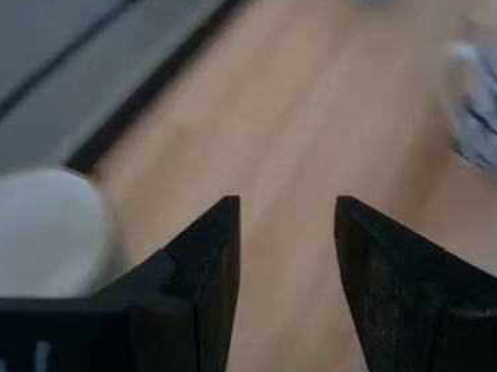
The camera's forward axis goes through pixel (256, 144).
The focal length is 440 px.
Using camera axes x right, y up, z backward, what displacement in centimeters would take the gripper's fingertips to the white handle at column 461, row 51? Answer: [15.3, 9.3, -23.5]
